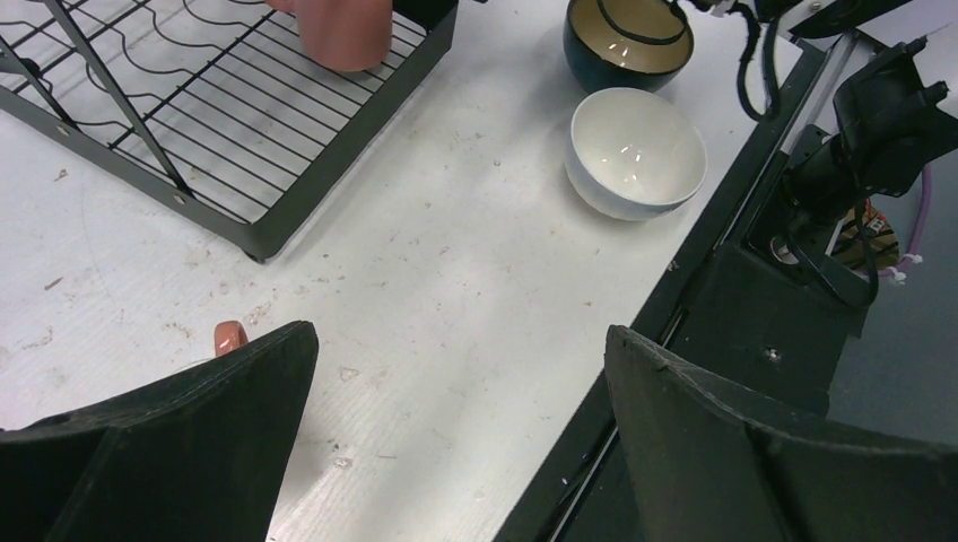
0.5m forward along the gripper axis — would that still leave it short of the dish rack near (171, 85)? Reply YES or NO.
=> NO
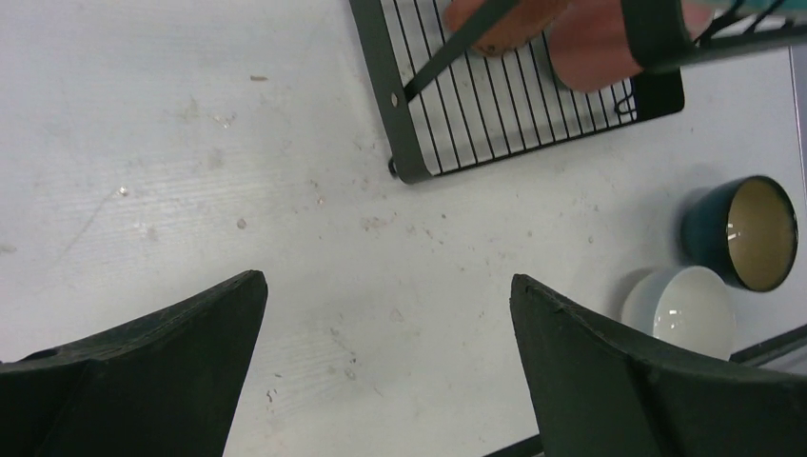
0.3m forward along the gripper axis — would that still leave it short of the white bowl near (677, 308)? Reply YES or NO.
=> NO
